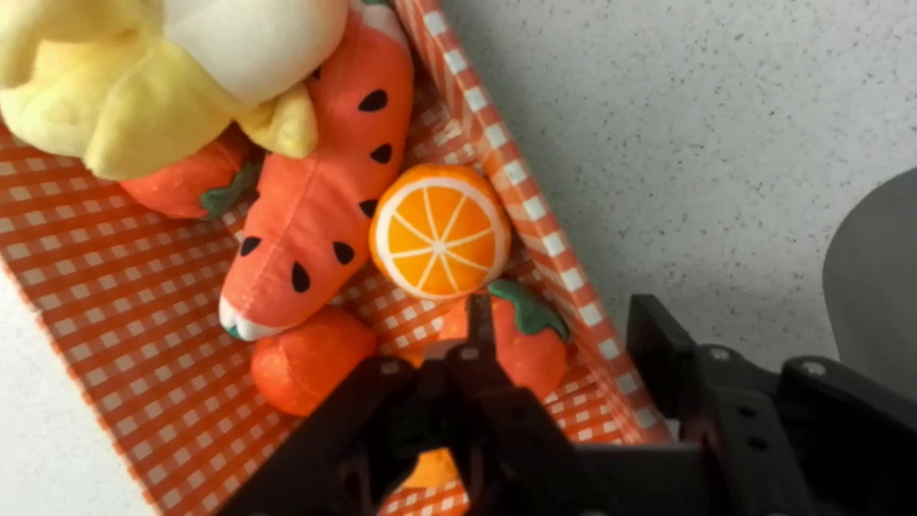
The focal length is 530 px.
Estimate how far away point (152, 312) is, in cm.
22.0
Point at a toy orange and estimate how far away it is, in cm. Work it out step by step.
Location: (440, 232)
Endpoints: (369, 232), (511, 232)
Apparent span = 511 − 369 = 142 px
Physical span ≈ 5.5 cm
Depth = focal length × physical span ÷ apparent span = 530 × 5.5 ÷ 142 = 20.5 cm
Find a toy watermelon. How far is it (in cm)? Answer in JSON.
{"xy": [326, 190], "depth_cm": 20.0}
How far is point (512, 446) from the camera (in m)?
0.088
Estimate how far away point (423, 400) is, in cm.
11.6
